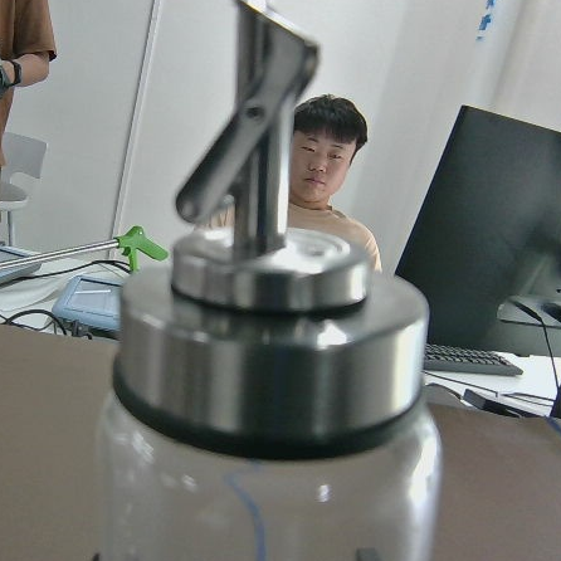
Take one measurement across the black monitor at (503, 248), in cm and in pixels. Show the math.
Real size ≈ 31.3 cm
Edges: (475, 347), (539, 128)
Apparent size = sqrt((539 - 475)^2 + (347 - 128)^2) = 228 px
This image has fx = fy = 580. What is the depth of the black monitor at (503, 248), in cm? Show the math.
Depth = focal length * real size / apparent size = 580 * 31.3 / 228 = 79.6 cm
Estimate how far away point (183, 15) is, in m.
2.384
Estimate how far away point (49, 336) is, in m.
0.655
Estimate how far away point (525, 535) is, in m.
0.475
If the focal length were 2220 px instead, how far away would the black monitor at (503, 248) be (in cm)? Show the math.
Depth = focal length * real size / apparent size = 2220 * 31.3 / 228 = 304.8 cm
